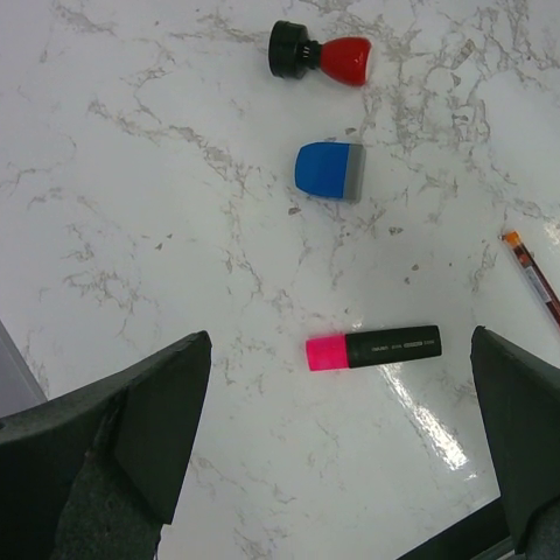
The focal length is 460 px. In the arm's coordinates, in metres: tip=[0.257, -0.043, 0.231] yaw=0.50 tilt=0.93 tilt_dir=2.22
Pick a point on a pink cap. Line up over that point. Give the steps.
Pink cap: at (326, 352)
Going straight down, the gripper lands at: (398, 313)
Error right in the picture ≈ -0.056 m
Error up in the picture ≈ -0.030 m
Picture right, in the arm's axes = (cos(yaw), sin(yaw)) = (cos(0.50), sin(0.50)) = (0.878, 0.479)
Picture up, in the arm's axes = (-sin(yaw), cos(yaw)) = (-0.479, 0.878)
Move = error right × picture right + error up × picture up = -0.056 × (0.878, 0.479) + (-0.030) × (-0.479, 0.878) = (-0.035, -0.053) m
Target = tip + move = (0.257, -0.043) + (-0.035, -0.053) = (0.222, -0.096) m
Length of the move = √((-0.035)² + (-0.053)²) = 0.064 m
Lined up to begin with (within 0.02 m)? 0.064 ≥ 0.02, so no
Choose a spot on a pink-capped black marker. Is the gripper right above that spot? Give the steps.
Pink-capped black marker: at (351, 350)
Going straight down, the gripper lands at: (398, 313)
Error right in the picture ≈ -0.035 m
Error up in the picture ≈ -0.027 m
Picture right, in the arm's axes = (cos(yaw), sin(yaw)) = (cos(0.50), sin(0.50)) = (0.878, 0.479)
Picture up, in the arm's axes = (-sin(yaw), cos(yaw)) = (-0.479, 0.878)
Move = error right × picture right + error up × picture up = -0.035 × (0.878, 0.479) + (-0.027) × (-0.479, 0.878) = (-0.018, -0.040) m
Target = tip + move = (0.257, -0.043) + (-0.018, -0.040) = (0.239, -0.083) m
Length of the move = √((-0.018)² + (-0.040)²) = 0.044 m
Lined up (within 0.02 m)? 0.044 ≥ 0.02, so no
